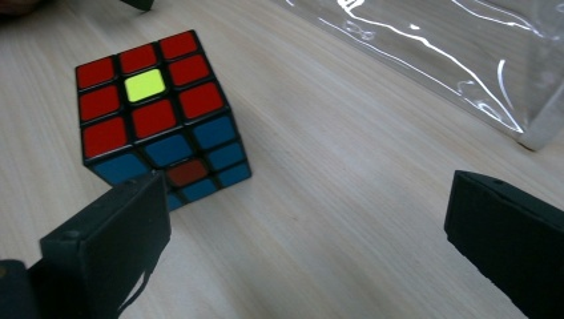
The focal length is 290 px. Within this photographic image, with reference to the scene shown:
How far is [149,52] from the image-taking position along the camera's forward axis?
0.423ft

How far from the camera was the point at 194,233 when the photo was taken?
0.14m

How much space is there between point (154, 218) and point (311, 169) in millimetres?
97

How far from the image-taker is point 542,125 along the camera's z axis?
157 millimetres

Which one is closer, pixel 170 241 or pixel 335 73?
pixel 170 241

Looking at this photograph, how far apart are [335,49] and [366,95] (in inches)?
1.82

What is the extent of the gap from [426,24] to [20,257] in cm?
28.8

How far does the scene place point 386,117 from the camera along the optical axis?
0.564ft

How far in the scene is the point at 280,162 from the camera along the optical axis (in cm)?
16.1

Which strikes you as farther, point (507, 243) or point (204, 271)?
point (204, 271)

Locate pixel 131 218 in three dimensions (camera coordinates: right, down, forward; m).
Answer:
(-0.034, 0.014, 0.065)

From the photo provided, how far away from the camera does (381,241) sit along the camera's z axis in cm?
13.6

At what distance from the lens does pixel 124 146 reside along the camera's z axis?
10.4cm

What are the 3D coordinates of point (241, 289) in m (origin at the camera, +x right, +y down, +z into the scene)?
(-0.018, 0.058, 0.129)

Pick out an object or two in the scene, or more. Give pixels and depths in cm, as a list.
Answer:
- cube [156,113]: 11.1 cm

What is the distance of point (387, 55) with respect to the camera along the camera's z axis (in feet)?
0.65

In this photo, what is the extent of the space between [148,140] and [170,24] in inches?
6.69

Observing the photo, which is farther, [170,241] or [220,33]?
[220,33]
